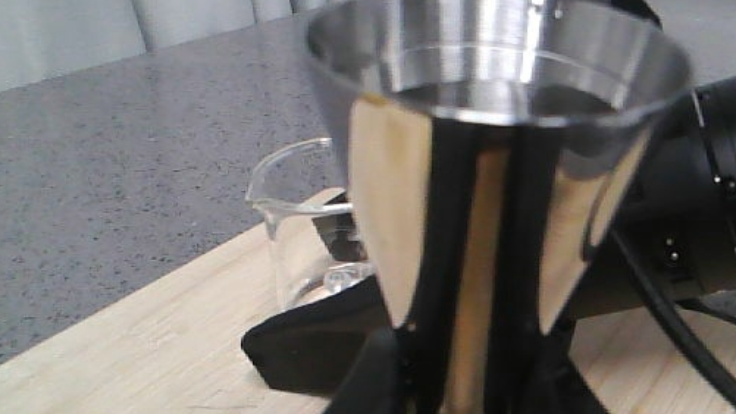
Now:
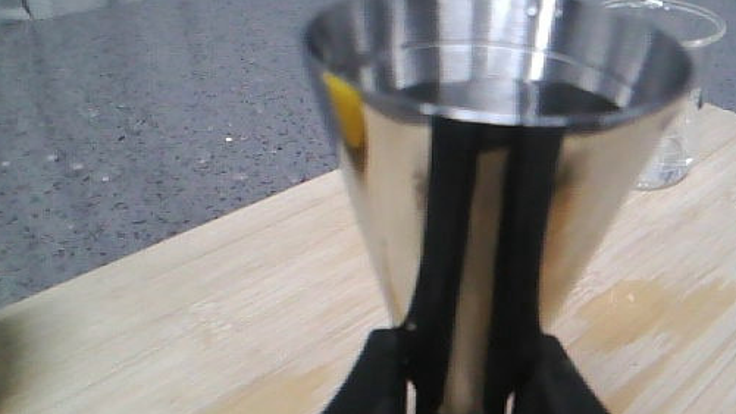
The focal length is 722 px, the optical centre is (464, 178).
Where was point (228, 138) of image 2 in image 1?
out of view
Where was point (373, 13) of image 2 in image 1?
moved
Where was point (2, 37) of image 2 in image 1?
out of view
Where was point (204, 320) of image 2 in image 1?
out of view
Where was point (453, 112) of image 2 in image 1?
moved
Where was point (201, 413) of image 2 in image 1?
out of view
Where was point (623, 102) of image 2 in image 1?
moved
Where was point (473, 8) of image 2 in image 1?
moved
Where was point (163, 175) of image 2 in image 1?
out of view
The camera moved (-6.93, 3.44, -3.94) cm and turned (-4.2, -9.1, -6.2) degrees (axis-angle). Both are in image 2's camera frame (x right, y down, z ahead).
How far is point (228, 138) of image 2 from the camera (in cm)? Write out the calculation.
Same point in image 1: out of view, so can't triangulate
Estimated depth: about 34.8 cm
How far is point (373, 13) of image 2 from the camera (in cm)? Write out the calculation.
Same point in image 1: it moved, so can't triangulate
Estimated depth: about 9.9 cm
